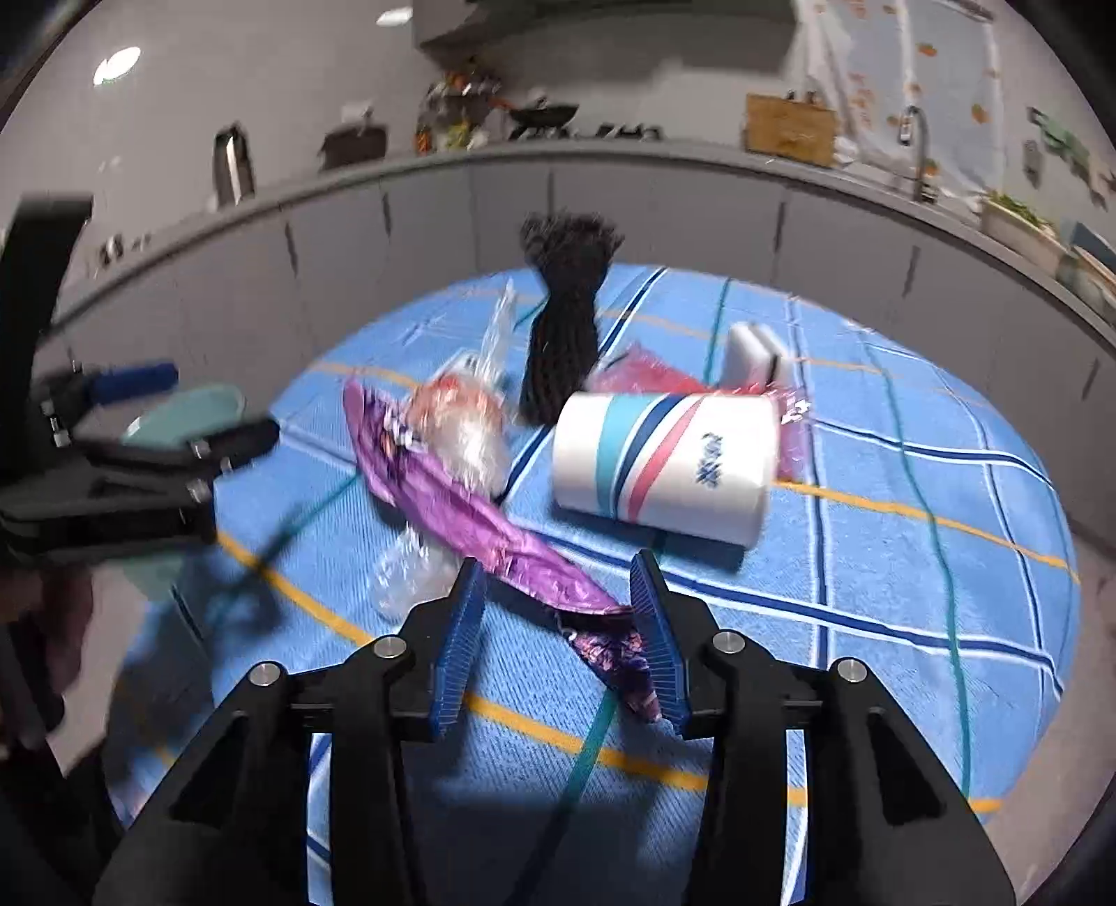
In reality, the paper cup seen at (676, 463) is 5.4 centimetres wide.
The vector from the paper cup seen at (676, 463) to the crinkled purple foil wrapper seen at (401, 470) has a length of 10.7 centimetres.
The paper cup seen at (676, 463) sits 15.6 centimetres from the camera.
The crinkled purple foil wrapper seen at (401, 470) lies at roughly 16.6 centimetres from the camera.
